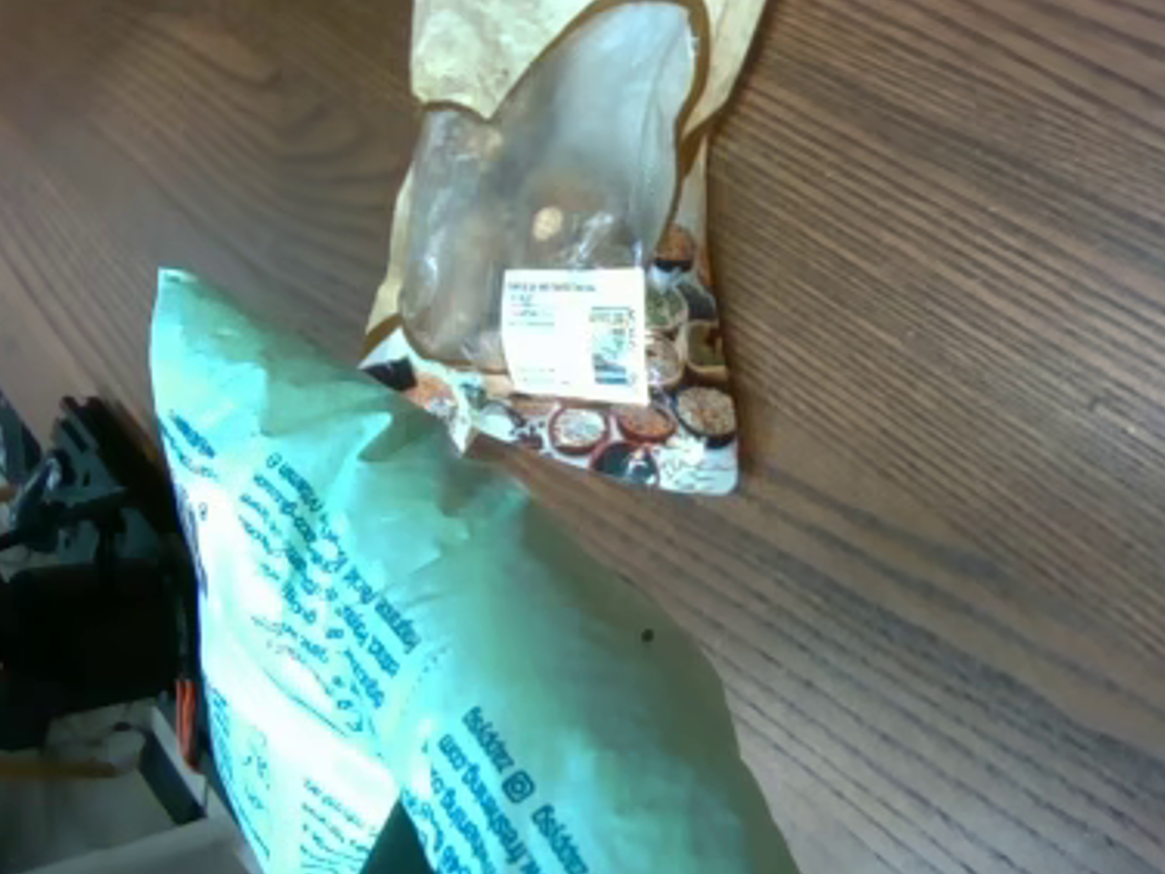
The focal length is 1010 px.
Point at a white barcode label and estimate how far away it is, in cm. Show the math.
Position in the image: (574, 311)
Edges: (573, 272), (577, 399)
Apparent size = √((577 - 573)² + (399 - 272)²) = 127 px
Real size ≈ 3.8 cm
Depth = focal length × real size / apparent size = 1010 × 3.8 / 127 = 30.2 cm
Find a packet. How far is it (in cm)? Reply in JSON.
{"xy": [444, 670], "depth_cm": 9.0}
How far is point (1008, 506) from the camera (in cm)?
25.7
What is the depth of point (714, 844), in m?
0.080
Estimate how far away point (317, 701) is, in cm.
10.4
